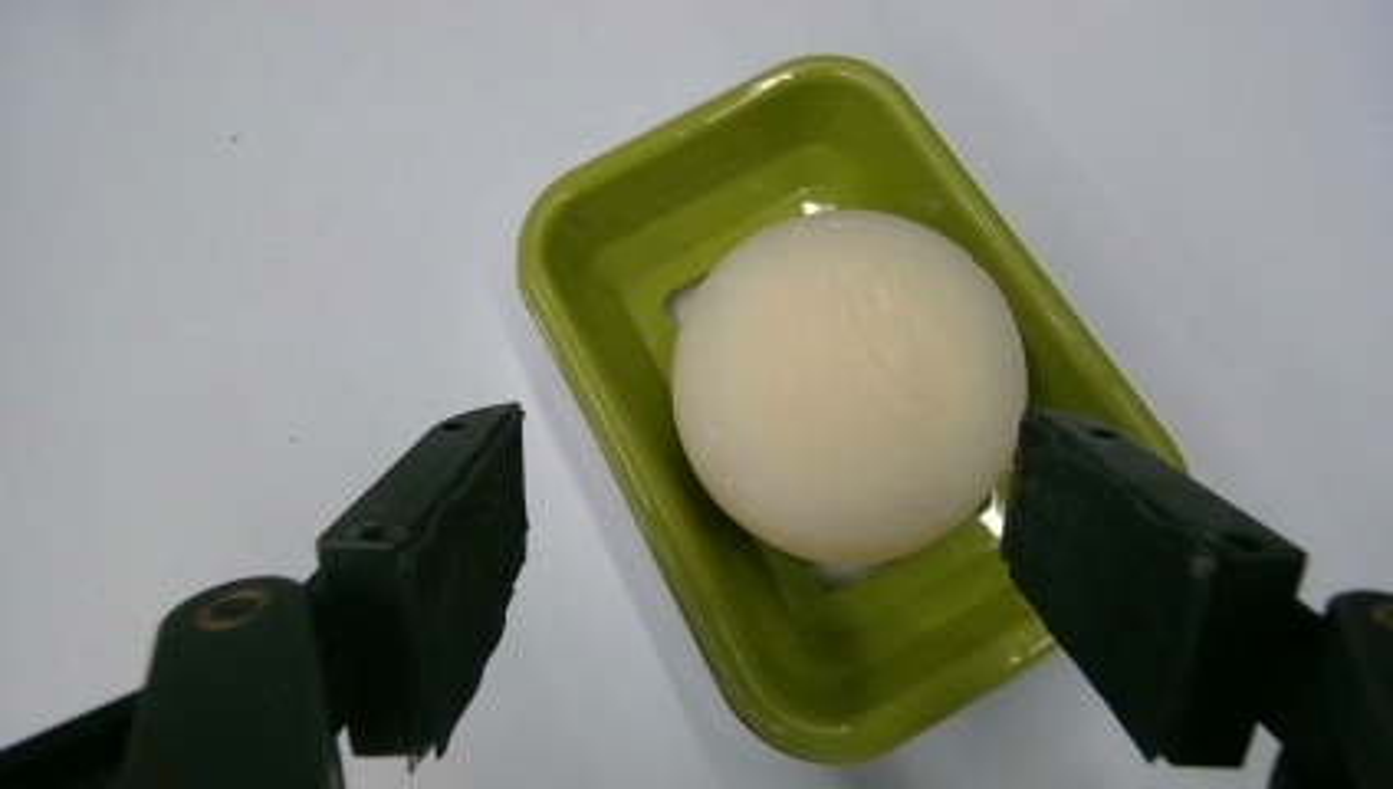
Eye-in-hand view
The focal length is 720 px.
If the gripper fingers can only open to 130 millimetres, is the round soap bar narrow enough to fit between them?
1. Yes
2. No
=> 1
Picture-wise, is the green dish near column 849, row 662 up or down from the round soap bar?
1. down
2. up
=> 1
